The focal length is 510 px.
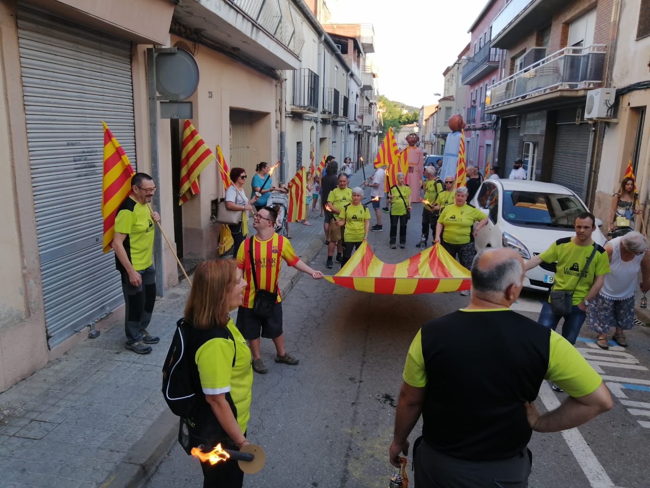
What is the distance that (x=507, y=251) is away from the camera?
222 cm

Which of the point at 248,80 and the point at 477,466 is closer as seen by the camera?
the point at 477,466

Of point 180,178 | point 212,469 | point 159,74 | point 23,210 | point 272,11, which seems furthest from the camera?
point 272,11

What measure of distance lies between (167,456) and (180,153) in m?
6.02

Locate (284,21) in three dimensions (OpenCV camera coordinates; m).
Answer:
(-0.93, -5.14, 11.77)

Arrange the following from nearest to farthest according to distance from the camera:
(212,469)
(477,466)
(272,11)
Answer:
(477,466)
(212,469)
(272,11)

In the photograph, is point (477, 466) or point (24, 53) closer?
point (477, 466)

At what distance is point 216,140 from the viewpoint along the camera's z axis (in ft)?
30.8

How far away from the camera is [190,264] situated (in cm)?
853

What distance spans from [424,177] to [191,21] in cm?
594

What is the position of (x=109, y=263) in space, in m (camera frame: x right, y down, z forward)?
(-2.56, 0.23, 6.04)

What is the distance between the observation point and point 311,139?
21.4m

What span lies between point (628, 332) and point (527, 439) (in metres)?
5.39

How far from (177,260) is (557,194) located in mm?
6929

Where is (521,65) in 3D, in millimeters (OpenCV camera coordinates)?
(8275, -7513, 21422)

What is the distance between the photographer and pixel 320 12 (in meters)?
30.4

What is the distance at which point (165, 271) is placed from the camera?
23.7ft

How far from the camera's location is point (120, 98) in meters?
6.19

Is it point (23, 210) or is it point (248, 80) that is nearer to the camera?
point (23, 210)

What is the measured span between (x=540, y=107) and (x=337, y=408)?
17.0m

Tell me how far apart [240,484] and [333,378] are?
247 cm

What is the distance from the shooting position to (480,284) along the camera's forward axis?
2.18 meters

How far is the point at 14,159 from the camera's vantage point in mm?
4391
